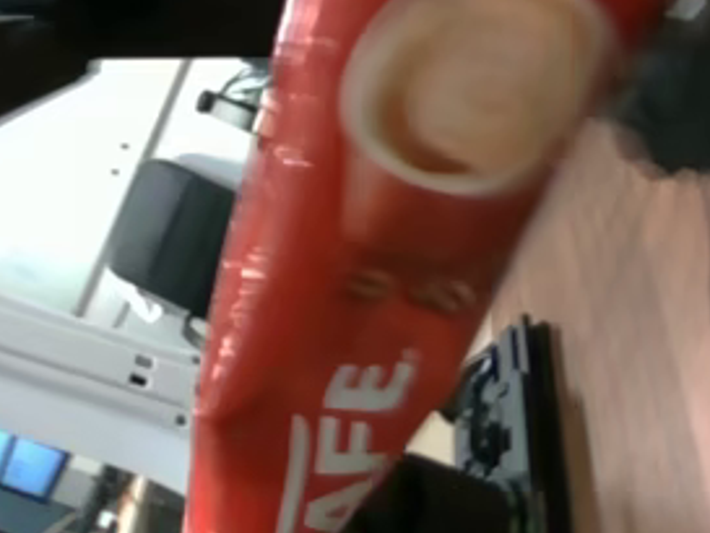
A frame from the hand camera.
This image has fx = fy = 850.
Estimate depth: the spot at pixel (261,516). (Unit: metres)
I'd say 0.08 m.
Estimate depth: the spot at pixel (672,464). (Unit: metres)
I'd say 0.40 m.
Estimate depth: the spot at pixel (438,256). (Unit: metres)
I'd say 0.06 m.
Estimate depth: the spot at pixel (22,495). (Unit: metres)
I'd say 2.05 m.
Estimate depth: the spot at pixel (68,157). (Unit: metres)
I'd say 2.97 m.
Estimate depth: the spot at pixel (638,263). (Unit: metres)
I'd say 0.49 m.
